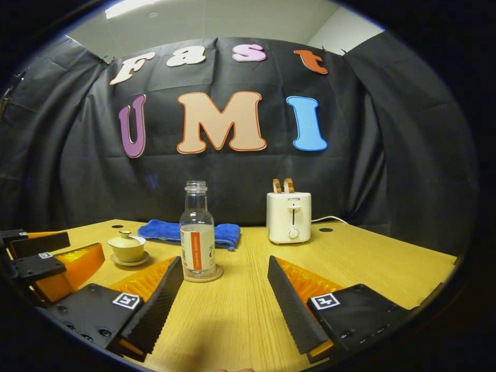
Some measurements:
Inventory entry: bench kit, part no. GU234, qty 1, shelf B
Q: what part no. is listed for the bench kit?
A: GU234
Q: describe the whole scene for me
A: A gripper with black and orange fingers is open over a light wood table, with square markers on its fingers. On the table are a clear bottle with a label, a small lidded cup, a folded blue cloth and a white toaster with bread sticking out. Behind it, a black curtain carries big colored letters reading "Fast UMI".
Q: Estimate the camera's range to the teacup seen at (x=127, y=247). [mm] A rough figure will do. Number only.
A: 288
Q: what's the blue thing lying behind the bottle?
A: a blue cloth or towel
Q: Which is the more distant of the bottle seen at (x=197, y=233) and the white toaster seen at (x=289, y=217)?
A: white toaster
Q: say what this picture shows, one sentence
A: A fisheye view from a gripper over a wooden table with a bottle, a lidded cup, a blue cloth and a white toaster, in front of a black curtain with colorful letters.
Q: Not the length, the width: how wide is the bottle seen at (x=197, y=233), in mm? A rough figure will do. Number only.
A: 61
